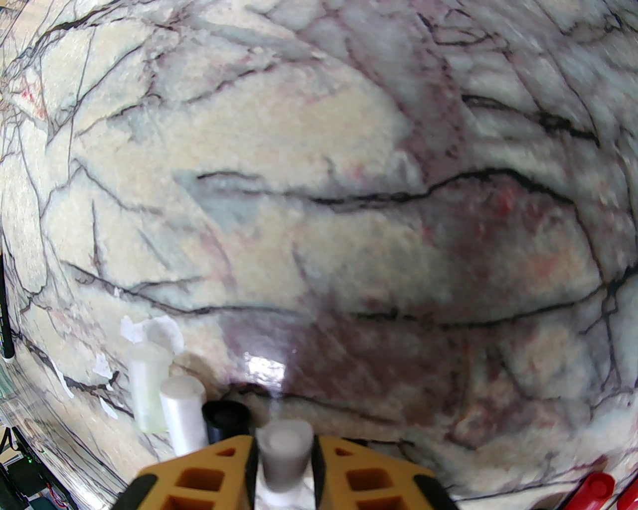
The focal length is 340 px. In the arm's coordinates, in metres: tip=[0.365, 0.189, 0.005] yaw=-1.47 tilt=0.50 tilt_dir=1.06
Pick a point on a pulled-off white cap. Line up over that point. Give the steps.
Pulled-off white cap: at (284, 460)
Spot straight below the gripper: (295, 424)
Gap right in the image ≈ 0.001 m
Gap up in the image ≈ -0.007 m
Image right, in the arm's axes = (cos(yaw), sin(yaw)) = (cos(-1.47), sin(-1.47)) = (0.101, -0.995)
Image up, in the arm's axes = (-sin(yaw), cos(yaw)) = (0.995, 0.101)
Move = gap right × image right + gap up × image up = 0.001 × (0.101, -0.995) + (-0.007) × (0.995, 0.101) = (-0.007, -0.002) m
New position = tip + move = (0.365, 0.189) + (-0.007, -0.002) = (0.358, 0.187) m
Distance to move = √((-0.007)² + (-0.002)²) = 0.007 m
Lined up to begin with (within 0.02 m)? 0.007 < 0.02, so yes
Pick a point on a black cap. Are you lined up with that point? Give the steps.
Black cap: at (227, 418)
Spot straight below the gripper: (295, 424)
Gap right in the image ≈ -0.020 m
Gap up in the image ≈ -0.001 m
Image right, in the arm's axes = (cos(yaw), sin(yaw)) = (cos(-1.47), sin(-1.47)) = (0.101, -0.995)
Image up, in the arm's axes = (-sin(yaw), cos(yaw)) = (0.995, 0.101)
Move = gap right × image right + gap up × image up = -0.020 × (0.101, -0.995) + (-0.001) × (0.995, 0.101) = (-0.003, 0.020) m
New position = tip + move = (0.365, 0.189) + (-0.003, 0.020) = (0.362, 0.209) m
Distance to move = √((-0.003)² + 0.020²) = 0.02022 m
Lined up (within 0.02 m)? 0.02022 ≥ 0.02, so no
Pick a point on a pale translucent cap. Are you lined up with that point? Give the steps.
Pale translucent cap: at (147, 388)
Spot straight below the gripper: (295, 424)
Gap right in the image ≈ -0.062 m
Gap up in the image ≈ -0.007 m, after correcting for the viewing angle (in raw pixels, the point is above the landing spot)
Image right, in the arm's axes = (cos(yaw), sin(yaw)) = (cos(-1.47), sin(-1.47)) = (0.101, -0.995)
Image up, in the arm's axes = (-sin(yaw), cos(yaw)) = (0.995, 0.101)
Move = gap right × image right + gap up × image up = -0.062 × (0.101, -0.995) + (-0.007) × (0.995, 0.101) = (-0.013, 0.061) m
New position = tip + move = (0.365, 0.189) + (-0.013, 0.061) = (0.352, 0.250) m
Distance to move = √((-0.013)² + 0.061²) = 0.062 m
Lined up (within 0.02 m)? 0.062 ≥ 0.02, so no
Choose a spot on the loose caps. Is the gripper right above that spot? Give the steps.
Loose caps: at (182, 413)
Spot straight below the gripper: (295, 424)
Gap right in the image ≈ -0.037 m
Gap up in the image ≈ -0.004 m
Image right, in the arm's axes = (cos(yaw), sin(yaw)) = (cos(-1.47), sin(-1.47)) = (0.101, -0.995)
Image up, in the arm's axes = (-sin(yaw), cos(yaw)) = (0.995, 0.101)
Move = gap right × image right + gap up × image up = -0.037 × (0.101, -0.995) + (-0.004) × (0.995, 0.101) = (-0.008, 0.036) m
New position = tip + move = (0.365, 0.189) + (-0.008, 0.036) = (0.357, 0.225) m
Distance to move = √((-0.008)² + 0.036²) = 0.037 m
Lined up (within 0.02 m)? 0.037 ≥ 0.02, so no
